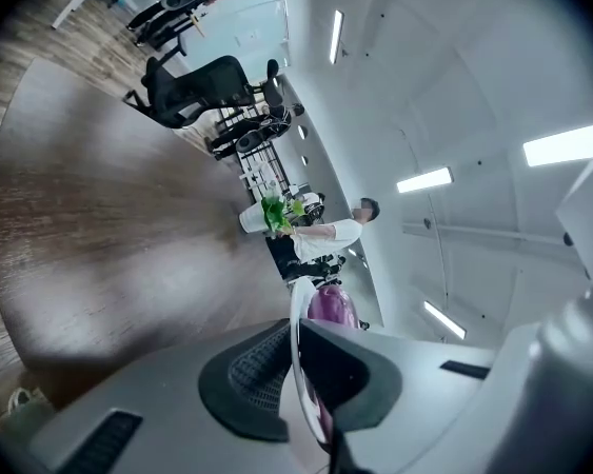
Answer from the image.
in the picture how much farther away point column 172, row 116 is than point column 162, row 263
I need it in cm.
60
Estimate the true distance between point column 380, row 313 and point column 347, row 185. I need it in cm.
404
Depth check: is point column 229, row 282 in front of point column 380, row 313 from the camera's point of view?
yes
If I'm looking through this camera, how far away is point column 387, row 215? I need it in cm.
392
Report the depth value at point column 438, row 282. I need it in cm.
308
